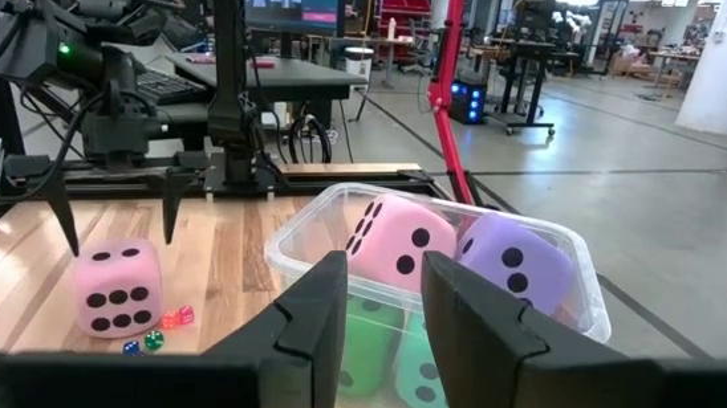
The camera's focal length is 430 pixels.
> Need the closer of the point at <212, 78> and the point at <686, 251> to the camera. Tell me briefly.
The point at <212, 78> is closer to the camera.
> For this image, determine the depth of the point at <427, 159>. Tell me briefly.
3.52 metres.
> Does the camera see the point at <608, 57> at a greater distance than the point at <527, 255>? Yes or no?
Yes.
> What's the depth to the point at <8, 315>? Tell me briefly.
About 0.45 metres from the camera.
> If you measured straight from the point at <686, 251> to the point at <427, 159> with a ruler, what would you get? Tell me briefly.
1.77 metres
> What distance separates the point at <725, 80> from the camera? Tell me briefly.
4.79 metres or so.
